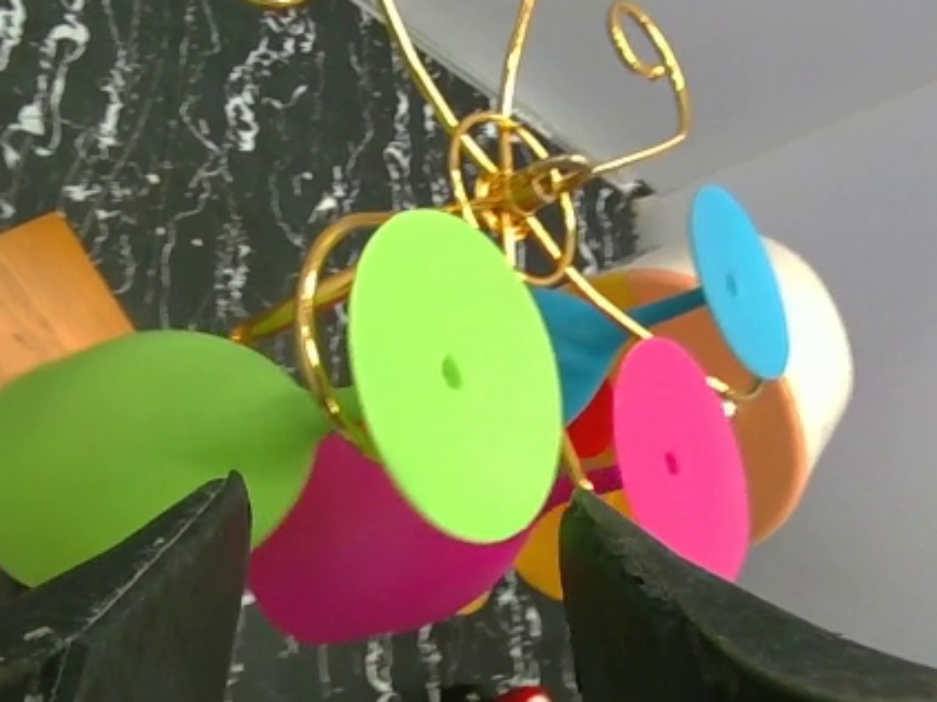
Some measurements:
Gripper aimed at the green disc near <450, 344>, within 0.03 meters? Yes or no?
yes

